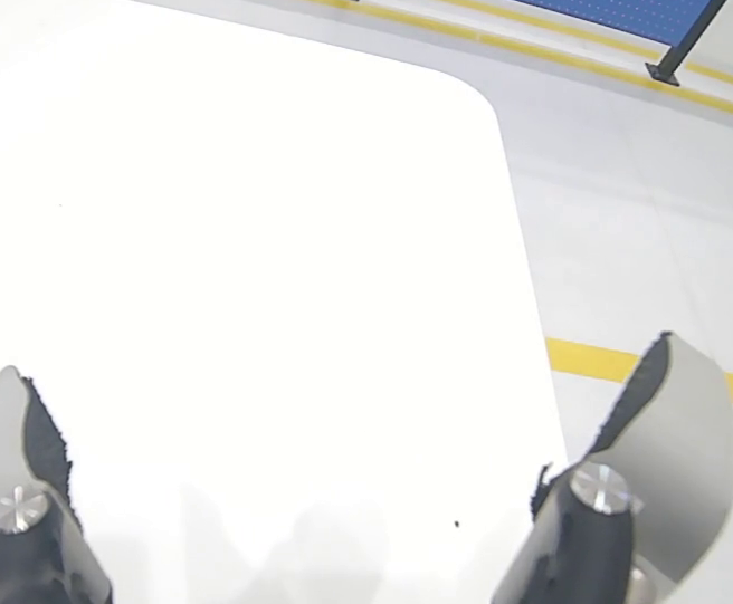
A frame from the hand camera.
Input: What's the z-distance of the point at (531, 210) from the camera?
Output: That's 1.65 m.
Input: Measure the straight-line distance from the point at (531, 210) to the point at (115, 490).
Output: approx 1.61 m
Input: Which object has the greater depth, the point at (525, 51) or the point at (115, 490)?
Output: The point at (525, 51) lies farther out.
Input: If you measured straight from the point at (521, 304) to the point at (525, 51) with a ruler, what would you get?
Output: Approximately 2.26 m.
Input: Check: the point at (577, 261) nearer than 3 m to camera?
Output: Yes.
